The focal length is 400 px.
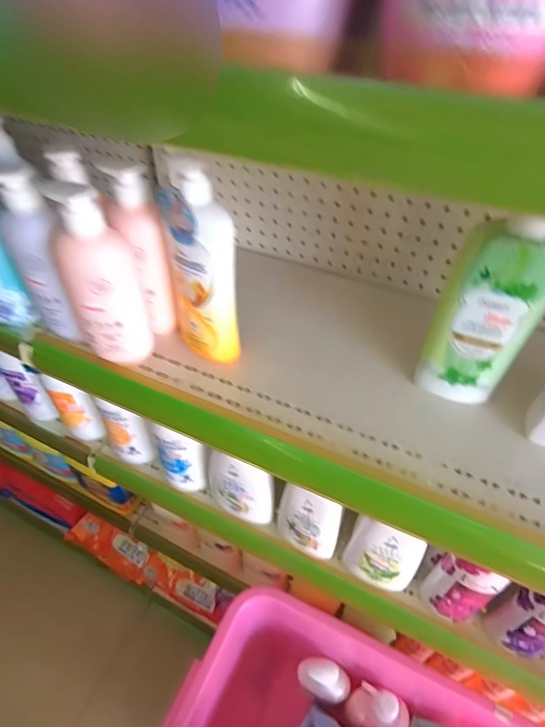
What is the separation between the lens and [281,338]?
514mm

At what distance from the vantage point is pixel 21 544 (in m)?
1.41

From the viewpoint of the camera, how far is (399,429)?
1.637 feet

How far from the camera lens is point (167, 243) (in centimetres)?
43.0

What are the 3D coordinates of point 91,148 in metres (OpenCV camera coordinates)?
(-0.176, -0.208, 0.389)

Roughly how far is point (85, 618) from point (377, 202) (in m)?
1.56

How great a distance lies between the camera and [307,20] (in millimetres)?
197

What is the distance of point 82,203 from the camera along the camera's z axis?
360 millimetres

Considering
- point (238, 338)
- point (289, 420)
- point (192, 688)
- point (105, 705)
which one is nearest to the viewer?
point (289, 420)

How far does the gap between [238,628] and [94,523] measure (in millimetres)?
791

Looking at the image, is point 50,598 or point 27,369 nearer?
point 27,369

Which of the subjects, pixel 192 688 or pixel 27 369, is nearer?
pixel 192 688

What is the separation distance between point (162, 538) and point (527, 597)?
76.7 centimetres

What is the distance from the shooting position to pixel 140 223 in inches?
17.04

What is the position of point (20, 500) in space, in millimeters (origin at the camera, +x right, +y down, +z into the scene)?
(-877, 474, 1391)

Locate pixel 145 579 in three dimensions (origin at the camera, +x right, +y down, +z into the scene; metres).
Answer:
(-0.369, 0.626, 1.164)

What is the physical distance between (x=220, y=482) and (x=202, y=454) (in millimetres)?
52

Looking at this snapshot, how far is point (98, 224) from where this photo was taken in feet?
1.24

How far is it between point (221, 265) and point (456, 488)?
0.32 metres

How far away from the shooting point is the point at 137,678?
115.2 cm

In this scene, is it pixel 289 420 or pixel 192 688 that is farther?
pixel 192 688

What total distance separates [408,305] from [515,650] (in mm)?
472

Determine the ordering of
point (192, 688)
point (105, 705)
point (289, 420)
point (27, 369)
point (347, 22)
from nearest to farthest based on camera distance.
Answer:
point (347, 22) < point (289, 420) < point (192, 688) < point (27, 369) < point (105, 705)
